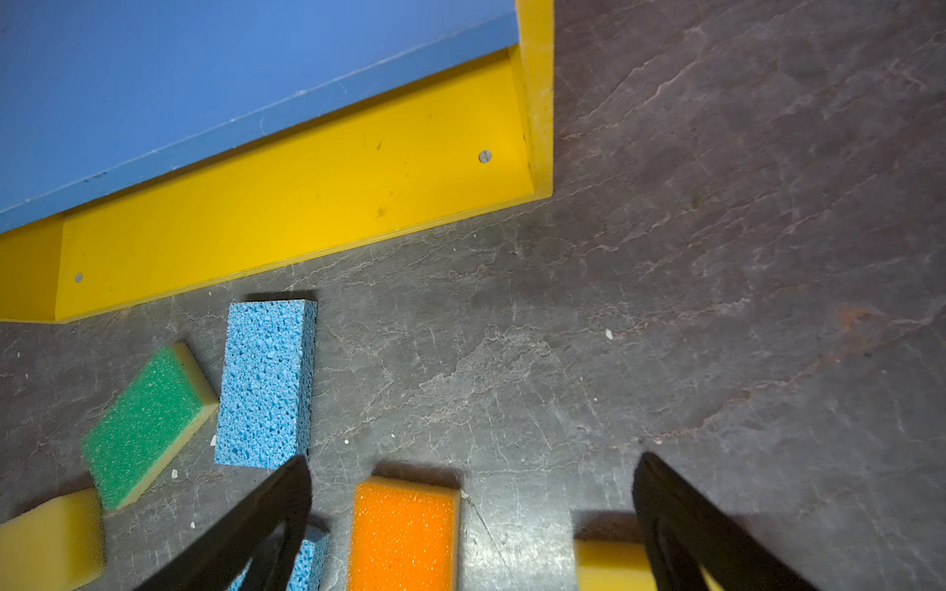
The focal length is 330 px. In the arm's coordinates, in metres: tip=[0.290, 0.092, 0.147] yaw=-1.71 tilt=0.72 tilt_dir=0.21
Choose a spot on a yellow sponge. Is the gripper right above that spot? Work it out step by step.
Yellow sponge: pixel (612, 565)
Where the gripper would land: (521, 409)
Offset right in the picture ≈ 0.047 m
Offset up in the picture ≈ -0.070 m
Picture right, in the arm's axes = (cos(yaw), sin(yaw)) = (cos(-1.71), sin(-1.71)) = (-0.139, -0.990)
Picture up, in the arm's axes = (-sin(yaw), cos(yaw)) = (0.990, -0.139)
Move = offset right × picture right + offset up × picture up = 0.047 × (-0.139, -0.990) + (-0.070) × (0.990, -0.139) = (-0.076, -0.037) m
New position = tip + move = (0.290, 0.092) + (-0.076, -0.037) = (0.214, 0.055) m
Distance to move = √((-0.076)² + (-0.037)²) = 0.085 m
Lined up (within 0.02 m)? 0.085 ≥ 0.02, so no
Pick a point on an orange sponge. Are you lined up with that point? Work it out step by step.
Orange sponge: pixel (405, 526)
Where the gripper would land: (521, 409)
Offset right in the picture ≈ -0.074 m
Offset up in the picture ≈ -0.065 m
Picture right, in the arm's axes = (cos(yaw), sin(yaw)) = (cos(-1.71), sin(-1.71)) = (-0.139, -0.990)
Picture up, in the arm's axes = (-sin(yaw), cos(yaw)) = (0.990, -0.139)
Move = offset right × picture right + offset up × picture up = -0.074 × (-0.139, -0.990) + (-0.065) × (0.990, -0.139) = (-0.054, 0.082) m
New position = tip + move = (0.290, 0.092) + (-0.054, 0.082) = (0.236, 0.174) m
Distance to move = √((-0.054)² + 0.082²) = 0.098 m
Lined up (within 0.02 m)? 0.098 ≥ 0.02, so no
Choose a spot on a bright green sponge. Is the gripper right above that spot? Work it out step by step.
Bright green sponge: pixel (165, 405)
Where the gripper would land: (521, 409)
Offset right in the picture ≈ -0.290 m
Offset up in the picture ≈ -0.002 m
Picture right, in the arm's axes = (cos(yaw), sin(yaw)) = (cos(-1.71), sin(-1.71)) = (-0.139, -0.990)
Picture up, in the arm's axes = (-sin(yaw), cos(yaw)) = (0.990, -0.139)
Move = offset right × picture right + offset up × picture up = -0.290 × (-0.139, -0.990) + (-0.002) × (0.990, -0.139) = (0.038, 0.287) m
New position = tip + move = (0.290, 0.092) + (0.038, 0.287) = (0.328, 0.379) m
Distance to move = √(0.038² + 0.287²) = 0.290 m
Lined up (within 0.02 m)? 0.290 ≥ 0.02, so no
